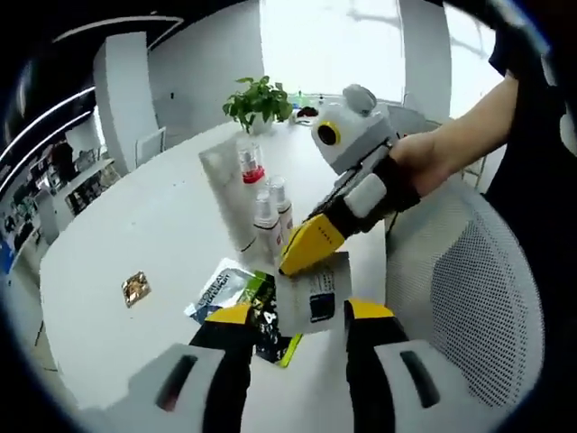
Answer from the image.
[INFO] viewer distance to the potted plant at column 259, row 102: 83 centimeters
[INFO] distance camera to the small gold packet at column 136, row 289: 24 centimeters
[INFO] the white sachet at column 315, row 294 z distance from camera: 14 centimeters
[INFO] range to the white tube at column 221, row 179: 21 centimeters
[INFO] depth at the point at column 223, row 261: 30 centimeters
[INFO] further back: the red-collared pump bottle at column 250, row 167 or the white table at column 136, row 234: The white table
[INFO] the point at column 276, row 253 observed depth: 27 centimeters
